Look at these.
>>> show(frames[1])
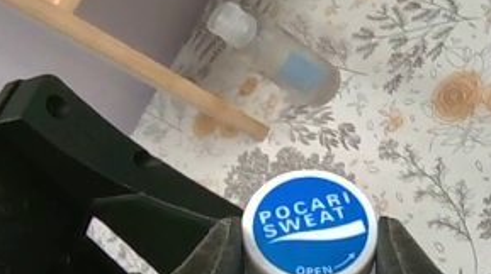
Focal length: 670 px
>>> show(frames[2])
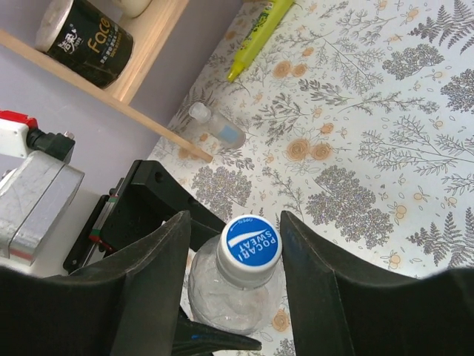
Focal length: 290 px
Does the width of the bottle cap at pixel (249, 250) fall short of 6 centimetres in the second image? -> yes
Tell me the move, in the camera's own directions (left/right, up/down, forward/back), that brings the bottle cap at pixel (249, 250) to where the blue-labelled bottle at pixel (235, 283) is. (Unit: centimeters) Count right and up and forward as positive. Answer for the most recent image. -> [-0.6, -1.9, 1.1]
